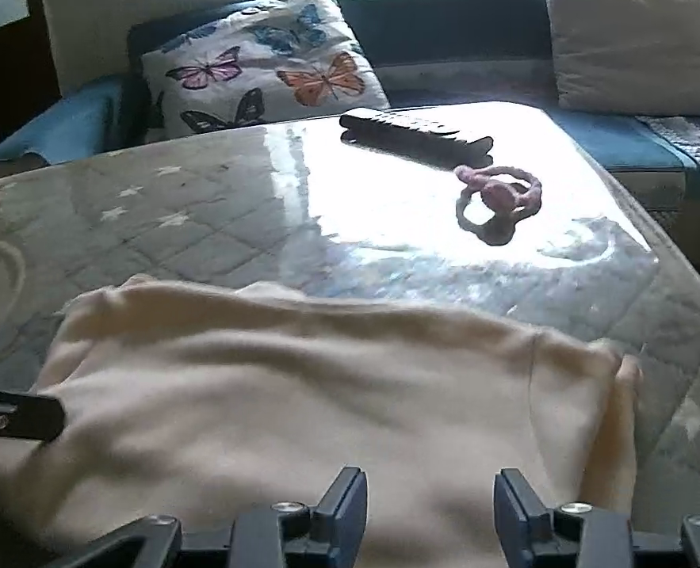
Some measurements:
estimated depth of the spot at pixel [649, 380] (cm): 24
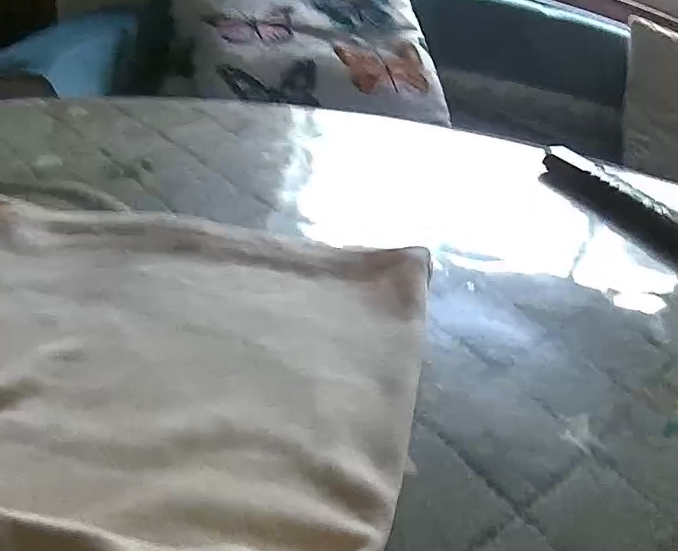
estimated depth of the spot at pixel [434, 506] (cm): 20
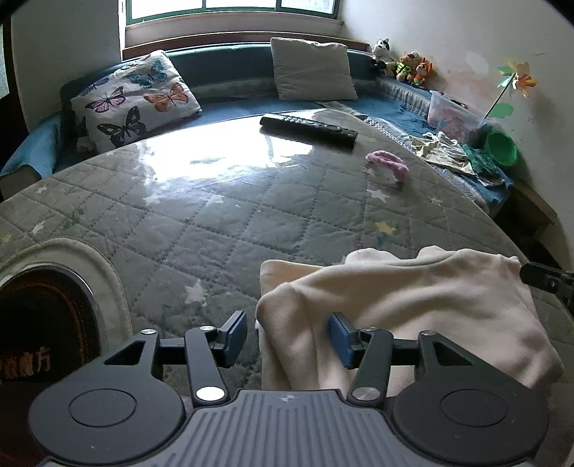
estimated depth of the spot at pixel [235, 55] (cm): 131
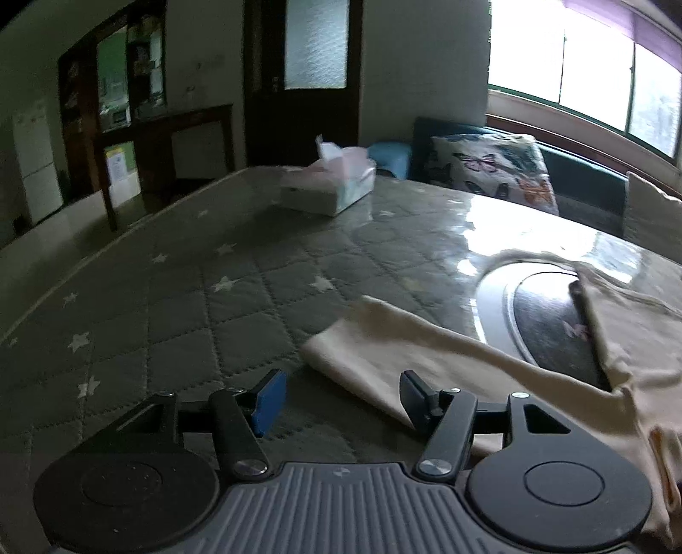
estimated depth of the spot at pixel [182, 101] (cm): 199
